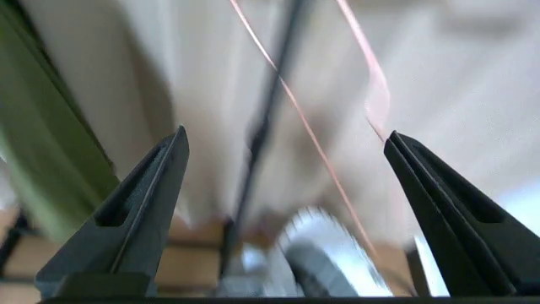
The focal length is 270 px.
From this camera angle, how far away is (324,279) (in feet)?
2.980

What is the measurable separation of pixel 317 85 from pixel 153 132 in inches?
15.72

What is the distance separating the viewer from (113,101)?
566 mm

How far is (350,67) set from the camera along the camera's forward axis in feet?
1.663

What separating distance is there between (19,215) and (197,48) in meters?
0.978

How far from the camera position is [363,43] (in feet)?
1.534

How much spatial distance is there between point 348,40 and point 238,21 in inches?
7.39

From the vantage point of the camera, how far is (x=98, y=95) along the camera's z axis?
549 millimetres

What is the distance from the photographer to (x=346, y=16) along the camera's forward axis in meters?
0.426

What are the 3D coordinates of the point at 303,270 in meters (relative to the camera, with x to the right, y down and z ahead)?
(0.126, 0.414, 0.964)

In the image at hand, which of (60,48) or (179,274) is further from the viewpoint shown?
(179,274)

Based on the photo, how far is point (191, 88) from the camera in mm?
533

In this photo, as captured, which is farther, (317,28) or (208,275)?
(208,275)

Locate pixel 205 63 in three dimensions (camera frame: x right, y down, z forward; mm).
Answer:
(-112, -161, 484)

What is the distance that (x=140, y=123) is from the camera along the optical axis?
623 millimetres

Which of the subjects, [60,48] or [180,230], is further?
[180,230]

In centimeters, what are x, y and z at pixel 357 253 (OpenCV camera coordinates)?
(23.7, 26.4, 71.7)

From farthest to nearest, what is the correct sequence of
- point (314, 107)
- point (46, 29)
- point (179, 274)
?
point (179, 274) > point (314, 107) > point (46, 29)

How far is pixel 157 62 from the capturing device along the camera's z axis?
1.598 ft

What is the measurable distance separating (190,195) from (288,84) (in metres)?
0.572

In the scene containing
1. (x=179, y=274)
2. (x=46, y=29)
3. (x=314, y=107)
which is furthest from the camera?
(x=179, y=274)

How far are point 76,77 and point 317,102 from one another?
476 millimetres

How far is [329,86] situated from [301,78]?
63 millimetres
